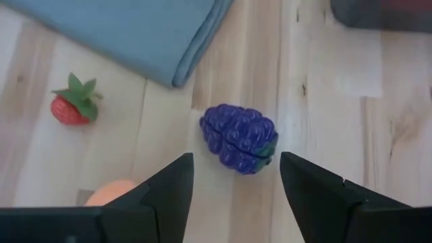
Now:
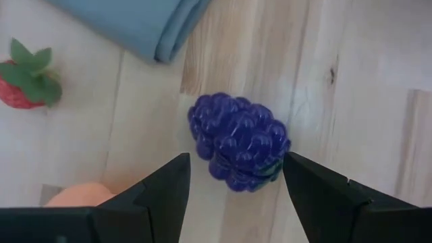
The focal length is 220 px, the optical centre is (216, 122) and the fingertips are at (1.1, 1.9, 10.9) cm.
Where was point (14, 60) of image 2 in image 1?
[70, 88]
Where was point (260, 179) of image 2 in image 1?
[258, 158]
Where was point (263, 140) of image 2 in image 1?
[257, 129]
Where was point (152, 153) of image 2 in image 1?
[170, 156]
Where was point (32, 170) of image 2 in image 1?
[69, 176]
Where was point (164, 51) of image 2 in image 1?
[179, 78]
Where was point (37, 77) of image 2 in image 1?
[85, 100]
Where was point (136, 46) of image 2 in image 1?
[157, 75]
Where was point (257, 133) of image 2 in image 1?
[253, 125]
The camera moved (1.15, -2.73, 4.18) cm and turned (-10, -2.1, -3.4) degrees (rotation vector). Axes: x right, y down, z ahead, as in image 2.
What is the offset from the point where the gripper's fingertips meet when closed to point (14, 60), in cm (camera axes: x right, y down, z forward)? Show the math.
In image 1: (70, 88)
Lens distortion: small
Without the rotation = (70, 88) rotated by (10, 2.1, 3.4) degrees = (78, 40)
Parallax in x = 78 − 14 = 64 px
Pixels from centre = 78 − 216 = -138 px
Depth = (focal length × move right − pixels from centre × move ahead) ÷ parallax = (220 × 1.15 − (-138) × 4.18) ÷ 64 = (253 − (-576.84)) ÷ 64 = 829.84 ÷ 64 = 13.0 cm
Right of the camera ≈ -12.1 cm
Down from the camera ≈ -3.7 cm
Offset = (right, down, depth) − fingertips = (-12.1, -3.7, 13.0) − (1.1, 1.9, 10.9) = (-13.2, -5.6, 2.1) cm
Would the fingertips close on that exact spot? no
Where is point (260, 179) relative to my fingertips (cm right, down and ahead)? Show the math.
In image 1: (258, 158)
Lens distortion: small
Without the rotation = (258, 158) rotated by (10, 2.1, 3.4) degrees = (265, 122)
Parallax in y = 122 − 179 = -57 px
Pixels from centre = 122 − 122 = 0 px
Depth = (focal length × move down − pixels from centre × move ahead) ÷ parallax = (220 × (-2.73) − 0 × 4.18) ÷ (-57) = (-600.6 − 0) ÷ (-57) = -600.6 ÷ (-57) = 10.5 cm
Right of the camera = (x − centre x) × depth ÷ focal length = (260 − 216) × 10.5 ÷ 220 = 2.1 cm
Down from the camera = (y − centre y) × depth ÷ focal length = (179 − 122) × 10.5 ÷ 220 = 2.7 cm
Offset = (right, down, depth) − fingertips = (2.1, 2.7, 10.5) − (1.1, 1.9, 10.9) = (1.0, 0.8, -0.4) cm
Would the fingertips close on that exact spot? yes
